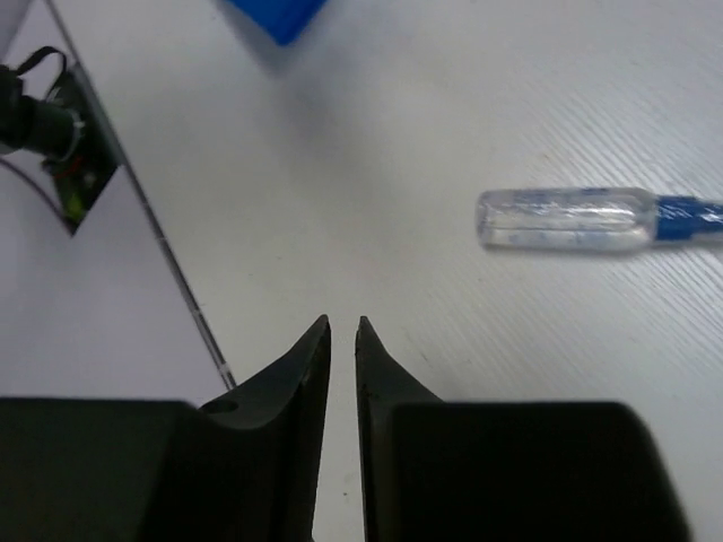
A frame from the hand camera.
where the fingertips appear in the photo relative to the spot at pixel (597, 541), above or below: above
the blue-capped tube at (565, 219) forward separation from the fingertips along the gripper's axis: 0.093 metres
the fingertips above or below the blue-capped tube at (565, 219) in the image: below
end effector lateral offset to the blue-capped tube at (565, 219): right by 0.115 metres
